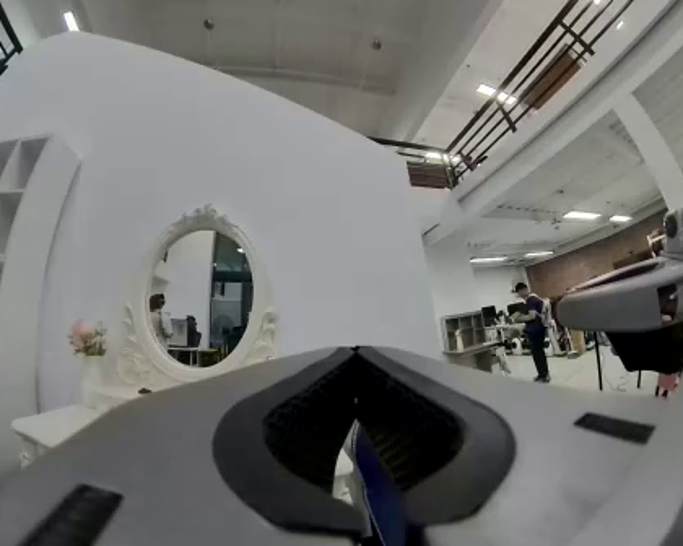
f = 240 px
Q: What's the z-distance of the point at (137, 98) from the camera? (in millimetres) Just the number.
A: 1038
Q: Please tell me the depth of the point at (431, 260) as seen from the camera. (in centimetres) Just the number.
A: 470.1
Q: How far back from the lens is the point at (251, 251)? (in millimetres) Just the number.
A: 1024
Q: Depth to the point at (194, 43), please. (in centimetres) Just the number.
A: 286.3
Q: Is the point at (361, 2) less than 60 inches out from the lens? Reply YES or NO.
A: NO
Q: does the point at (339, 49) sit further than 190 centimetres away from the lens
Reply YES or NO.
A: YES
